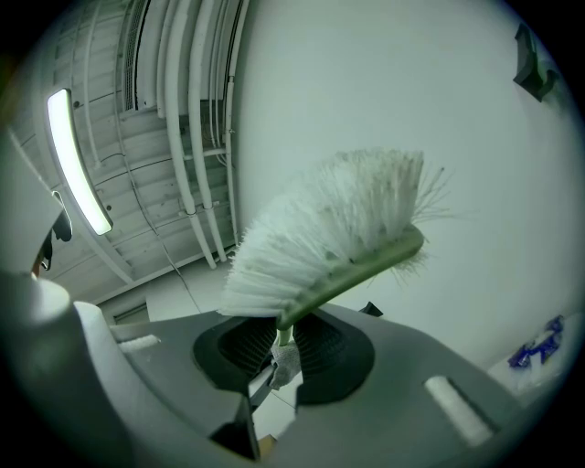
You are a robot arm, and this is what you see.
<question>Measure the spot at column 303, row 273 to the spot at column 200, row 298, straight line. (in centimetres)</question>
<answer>Around 192.7 centimetres, point to point.</answer>
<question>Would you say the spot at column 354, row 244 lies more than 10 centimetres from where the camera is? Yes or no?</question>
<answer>no</answer>
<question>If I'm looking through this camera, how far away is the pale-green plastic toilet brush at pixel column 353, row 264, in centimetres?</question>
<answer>I'd estimate 6.5 centimetres.</answer>
